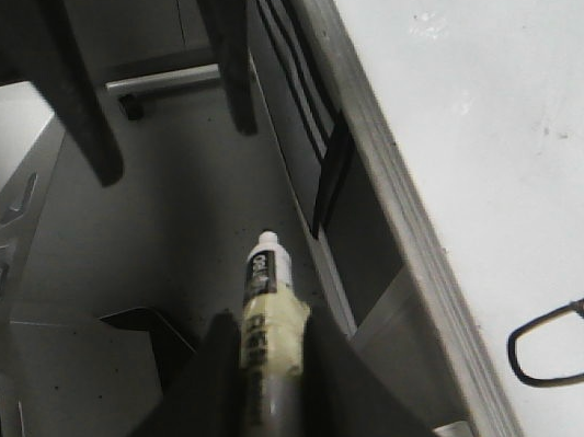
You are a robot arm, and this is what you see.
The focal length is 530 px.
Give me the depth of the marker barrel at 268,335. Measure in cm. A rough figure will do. 10 cm.
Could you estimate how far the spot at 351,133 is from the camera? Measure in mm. 312 mm.
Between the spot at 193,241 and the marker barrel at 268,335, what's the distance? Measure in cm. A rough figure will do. 114 cm.
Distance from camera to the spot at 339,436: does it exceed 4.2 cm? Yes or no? Yes.
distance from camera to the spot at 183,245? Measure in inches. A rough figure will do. 48 in.
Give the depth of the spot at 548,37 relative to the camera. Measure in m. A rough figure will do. 0.26 m.
